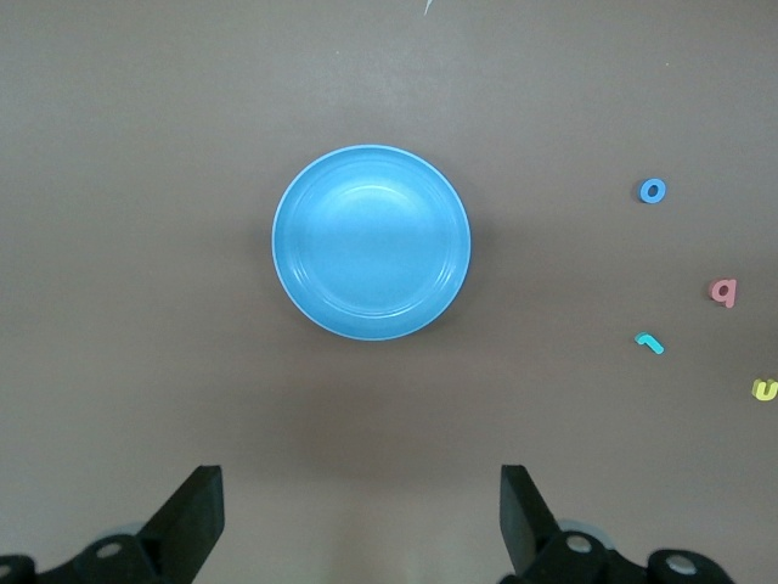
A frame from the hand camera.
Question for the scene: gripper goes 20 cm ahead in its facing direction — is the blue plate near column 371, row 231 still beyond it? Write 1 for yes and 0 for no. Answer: 1
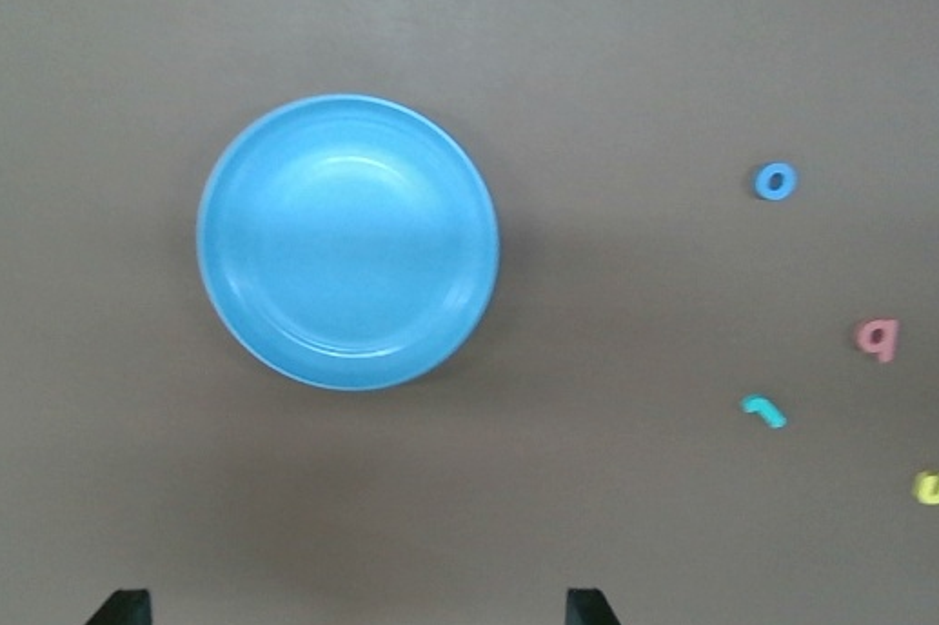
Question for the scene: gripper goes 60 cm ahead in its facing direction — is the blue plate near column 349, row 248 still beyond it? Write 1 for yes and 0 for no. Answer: 0
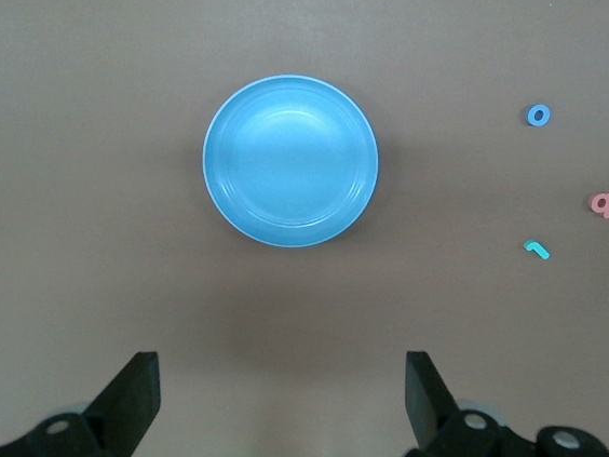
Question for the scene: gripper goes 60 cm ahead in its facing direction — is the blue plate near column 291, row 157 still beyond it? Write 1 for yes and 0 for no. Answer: 0
